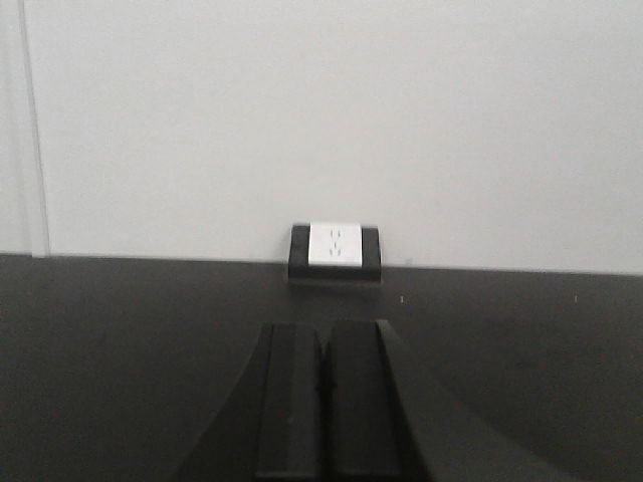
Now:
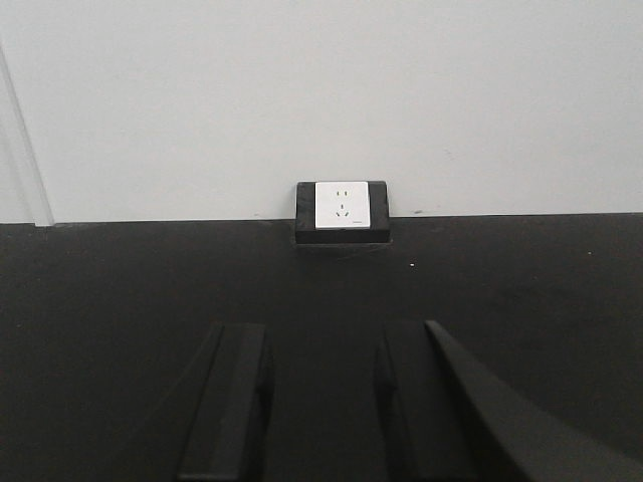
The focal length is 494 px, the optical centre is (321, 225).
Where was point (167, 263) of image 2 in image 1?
[158, 287]
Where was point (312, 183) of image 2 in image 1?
[307, 225]
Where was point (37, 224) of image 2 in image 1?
[34, 255]
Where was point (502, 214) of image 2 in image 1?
[491, 267]
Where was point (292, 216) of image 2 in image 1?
[286, 256]
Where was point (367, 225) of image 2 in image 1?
[359, 264]
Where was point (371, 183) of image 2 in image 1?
[364, 227]
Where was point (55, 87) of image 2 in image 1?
[76, 122]
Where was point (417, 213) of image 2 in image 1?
[408, 261]
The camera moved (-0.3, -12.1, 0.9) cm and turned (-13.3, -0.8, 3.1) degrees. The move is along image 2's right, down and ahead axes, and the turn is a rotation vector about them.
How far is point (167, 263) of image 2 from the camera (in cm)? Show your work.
Match in image 1: (158, 287)
Lens distortion: small
Without the rotation = (158, 287) rotated by (13.3, 0.8, -3.1) degrees = (167, 180)
Parallax in y = 180 - 263 = -83 px
Pixels from centre = 180 - 225 = -45 px
Depth = (focal length * move down - pixels from centre * move ahead) / parallax = (494 * (-12.1) - (-45) * 0.9) / (-83) = (-5977.4 - (-40.5)) / (-83) = -5936.9 / (-83) = 71.5 cm
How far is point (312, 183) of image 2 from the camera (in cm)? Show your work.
Match in image 1: (307, 225)
Lens distortion: small
Without the rotation = (307, 225) rotated by (13.3, 0.8, -3.1) degrees = (310, 109)
Parallax in y = 109 - 183 = -74 px
Pixels from centre = 109 - 225 = -116 px
Depth = (focal length * move down - pixels from centre * move ahead) / parallax = (494 * (-12.1) - (-116) * 0.9) / (-74) = (-5977.4 - (-104.4)) / (-74) = -5873 / (-74) = 79.4 cm
